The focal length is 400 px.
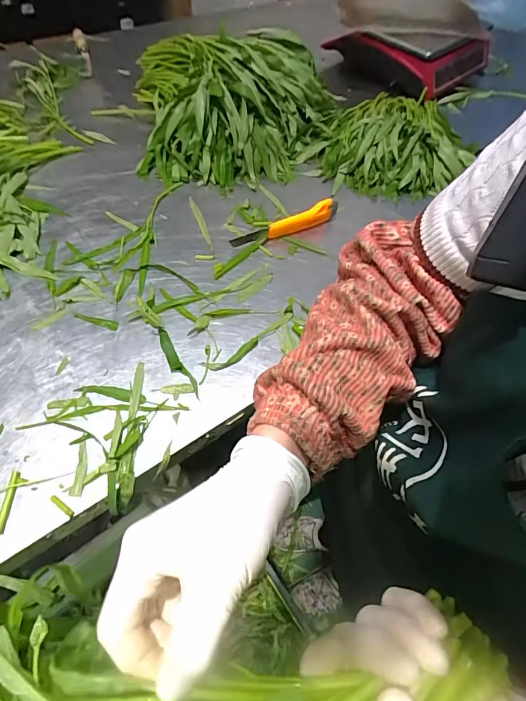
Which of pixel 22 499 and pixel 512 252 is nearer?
pixel 512 252

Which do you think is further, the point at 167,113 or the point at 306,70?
the point at 306,70

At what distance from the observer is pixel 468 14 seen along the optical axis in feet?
2.912

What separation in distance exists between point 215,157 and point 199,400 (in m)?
0.497

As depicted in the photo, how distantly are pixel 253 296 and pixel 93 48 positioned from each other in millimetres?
1081

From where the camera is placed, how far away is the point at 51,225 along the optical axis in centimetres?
66.5

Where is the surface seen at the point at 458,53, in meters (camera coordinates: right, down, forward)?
(0.426, -0.648, 0.866)

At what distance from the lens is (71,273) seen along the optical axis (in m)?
0.596

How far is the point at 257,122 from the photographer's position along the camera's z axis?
2.500 ft

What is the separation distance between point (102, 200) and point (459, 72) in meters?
0.839

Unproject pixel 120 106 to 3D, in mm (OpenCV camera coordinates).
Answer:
(-323, -554, 900)

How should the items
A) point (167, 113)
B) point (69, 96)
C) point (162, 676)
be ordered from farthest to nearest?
1. point (69, 96)
2. point (167, 113)
3. point (162, 676)

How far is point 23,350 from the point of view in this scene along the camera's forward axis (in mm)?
515

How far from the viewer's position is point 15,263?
58.8cm

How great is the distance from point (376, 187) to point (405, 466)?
2.006 ft

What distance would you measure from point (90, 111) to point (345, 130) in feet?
1.892

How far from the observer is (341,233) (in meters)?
0.710

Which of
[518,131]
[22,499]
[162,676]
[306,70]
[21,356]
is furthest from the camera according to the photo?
[306,70]

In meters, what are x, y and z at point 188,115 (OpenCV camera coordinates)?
(-0.138, -0.436, 0.736)

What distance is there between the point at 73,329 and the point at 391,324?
16.97 inches

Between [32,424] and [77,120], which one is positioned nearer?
[32,424]

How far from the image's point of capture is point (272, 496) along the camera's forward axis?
217 mm

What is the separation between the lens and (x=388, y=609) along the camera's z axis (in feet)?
0.706
